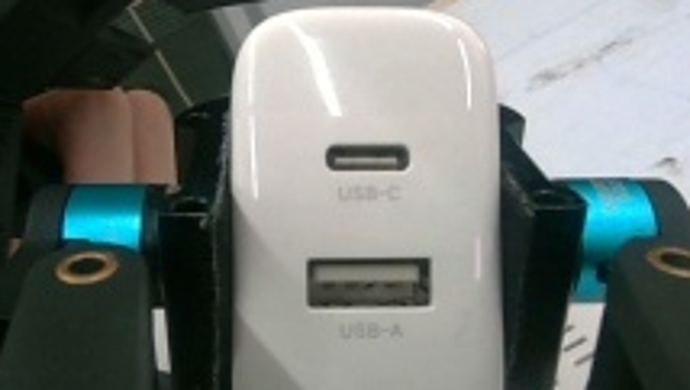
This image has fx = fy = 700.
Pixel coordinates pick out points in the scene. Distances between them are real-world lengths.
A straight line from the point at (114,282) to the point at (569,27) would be 44.0 cm long.
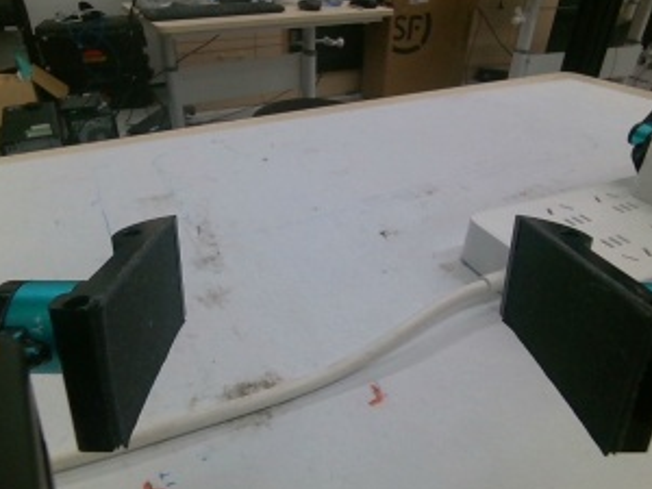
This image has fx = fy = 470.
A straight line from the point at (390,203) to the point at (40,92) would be 230.3 cm long.
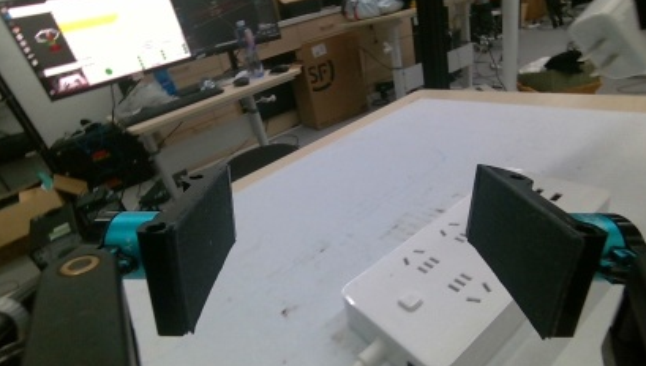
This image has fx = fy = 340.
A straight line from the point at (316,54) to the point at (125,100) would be 150.6 cm long.
